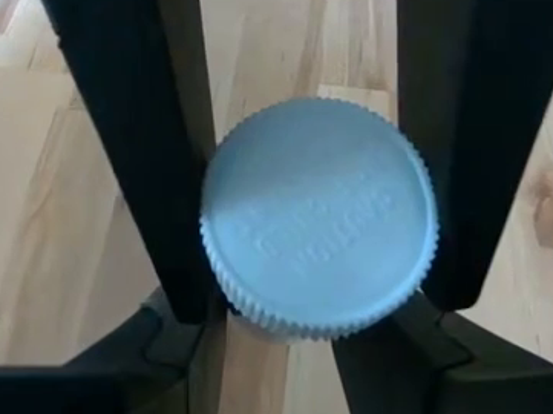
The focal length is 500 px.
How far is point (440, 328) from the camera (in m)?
0.069
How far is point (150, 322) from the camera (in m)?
0.069
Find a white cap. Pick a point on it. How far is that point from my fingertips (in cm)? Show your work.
Where the fingertips would meet: at (285, 270), depth ≈ 11.0 cm
White cap: at (319, 204), depth ≈ 6.7 cm
Forward = object depth - fingertip depth = 6.7 - 11.0 = -4.3 cm
Right of the fingertips ≈ 0.1 cm
Down from the fingertips ≈ -1.6 cm
Straight-line distance = sqrt(forward^2 + right^2 + down^2) = sqrt((-4.3)^2 + 0.1^2 + (-1.6)^2) = 4.6 cm
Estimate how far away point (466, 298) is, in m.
0.071
